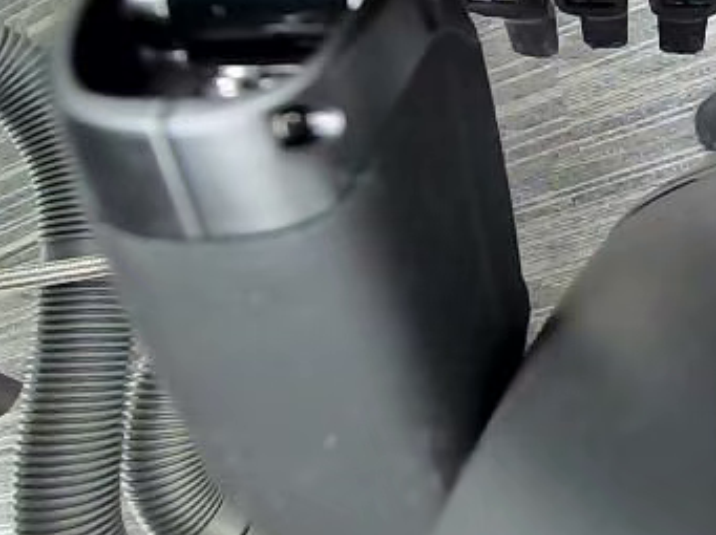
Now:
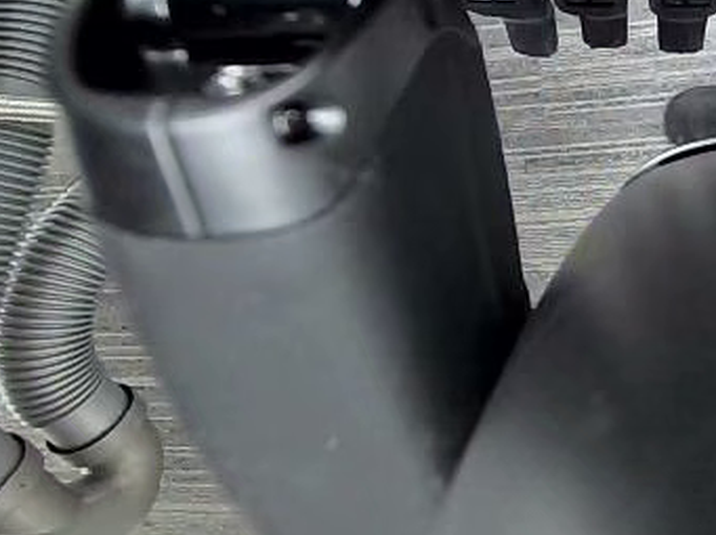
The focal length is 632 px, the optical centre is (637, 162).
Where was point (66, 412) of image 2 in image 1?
[200, 528]
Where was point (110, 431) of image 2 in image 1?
out of view
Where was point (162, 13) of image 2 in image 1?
on the gripper
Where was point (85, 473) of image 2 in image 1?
out of view
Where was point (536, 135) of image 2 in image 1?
[579, 174]
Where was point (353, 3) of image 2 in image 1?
on the gripper
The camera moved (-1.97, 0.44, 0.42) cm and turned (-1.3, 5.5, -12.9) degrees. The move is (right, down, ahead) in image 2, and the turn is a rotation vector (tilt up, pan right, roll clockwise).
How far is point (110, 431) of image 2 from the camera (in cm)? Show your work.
Same point in image 1: out of view, so can't triangulate
Depth by eye: about 36.0 cm
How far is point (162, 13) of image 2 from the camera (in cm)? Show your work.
Same point in image 1: it moves with the camera, so can't triangulate
Depth by eye: about 6.0 cm
